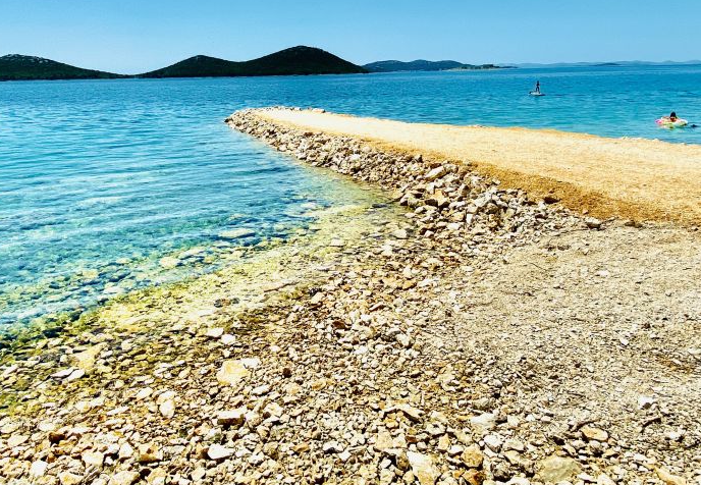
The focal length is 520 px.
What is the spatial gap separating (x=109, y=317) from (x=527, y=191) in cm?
1212

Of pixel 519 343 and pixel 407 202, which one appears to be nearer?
pixel 519 343

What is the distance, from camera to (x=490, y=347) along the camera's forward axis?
7.83 metres

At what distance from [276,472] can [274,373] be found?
185 cm

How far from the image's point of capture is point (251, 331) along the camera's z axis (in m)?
8.46

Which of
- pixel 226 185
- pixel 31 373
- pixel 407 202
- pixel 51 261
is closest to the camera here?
pixel 31 373

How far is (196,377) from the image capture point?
7.11 meters

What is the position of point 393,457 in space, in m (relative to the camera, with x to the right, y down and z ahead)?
(0.38, 2.14, 5.65)

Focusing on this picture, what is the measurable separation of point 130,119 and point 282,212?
155 feet

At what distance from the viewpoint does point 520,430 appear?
6113mm

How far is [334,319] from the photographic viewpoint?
8.71 meters

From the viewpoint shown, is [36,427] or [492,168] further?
[492,168]

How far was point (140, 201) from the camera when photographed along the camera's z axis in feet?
57.9

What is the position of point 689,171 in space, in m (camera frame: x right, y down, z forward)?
(11.42, -2.60, 19.20)

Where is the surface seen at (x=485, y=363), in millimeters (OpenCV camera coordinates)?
(1725, 1548, 7440)

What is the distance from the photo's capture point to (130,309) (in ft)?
30.5

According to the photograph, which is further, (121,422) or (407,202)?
(407,202)

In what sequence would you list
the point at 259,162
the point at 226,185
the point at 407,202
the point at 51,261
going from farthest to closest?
the point at 259,162 > the point at 226,185 > the point at 407,202 > the point at 51,261

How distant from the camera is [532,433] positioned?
608cm

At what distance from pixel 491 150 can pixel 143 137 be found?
90.5 feet

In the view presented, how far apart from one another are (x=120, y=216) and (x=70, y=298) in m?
6.47

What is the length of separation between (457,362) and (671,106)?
70.1 metres

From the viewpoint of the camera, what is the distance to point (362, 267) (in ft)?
37.1
